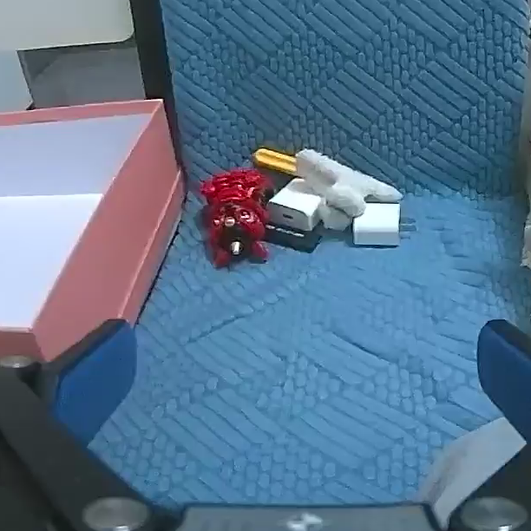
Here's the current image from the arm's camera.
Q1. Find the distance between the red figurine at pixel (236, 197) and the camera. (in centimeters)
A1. 62.0 centimeters.

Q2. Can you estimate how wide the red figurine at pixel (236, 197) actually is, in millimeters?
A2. 60 millimeters.

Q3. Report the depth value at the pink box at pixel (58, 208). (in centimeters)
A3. 72.1 centimeters.

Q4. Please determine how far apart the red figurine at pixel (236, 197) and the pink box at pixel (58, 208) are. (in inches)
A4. 9.9 inches.

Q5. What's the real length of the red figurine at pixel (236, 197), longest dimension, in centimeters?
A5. 8.6 centimeters.

